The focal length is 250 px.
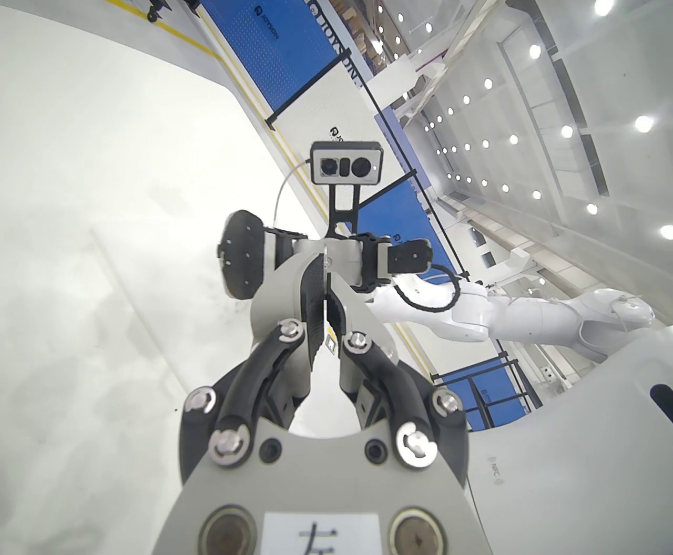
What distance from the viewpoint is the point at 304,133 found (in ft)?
9.467

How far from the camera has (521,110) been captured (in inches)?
162.45

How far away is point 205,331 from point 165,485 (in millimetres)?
139

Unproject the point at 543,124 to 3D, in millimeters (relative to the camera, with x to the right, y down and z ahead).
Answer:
(3641, -2575, 3936)

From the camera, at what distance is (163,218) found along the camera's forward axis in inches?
11.43

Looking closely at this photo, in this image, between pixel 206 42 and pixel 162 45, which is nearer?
pixel 162 45

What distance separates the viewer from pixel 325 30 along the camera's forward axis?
7.899 feet

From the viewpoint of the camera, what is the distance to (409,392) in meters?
0.072

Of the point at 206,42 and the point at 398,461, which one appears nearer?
the point at 398,461

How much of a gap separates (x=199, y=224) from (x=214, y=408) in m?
0.320

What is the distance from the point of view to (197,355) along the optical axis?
0.844 feet

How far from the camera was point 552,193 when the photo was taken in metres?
4.534

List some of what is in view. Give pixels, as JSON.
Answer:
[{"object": "thin silver key", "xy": [326, 259]}]

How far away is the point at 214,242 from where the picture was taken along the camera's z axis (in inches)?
13.65

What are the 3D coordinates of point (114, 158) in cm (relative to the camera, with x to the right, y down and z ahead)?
(-23.5, -13.2, 26.3)

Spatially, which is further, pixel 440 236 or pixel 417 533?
pixel 440 236

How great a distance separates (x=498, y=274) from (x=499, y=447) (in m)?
6.201

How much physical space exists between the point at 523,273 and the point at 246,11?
6.389m
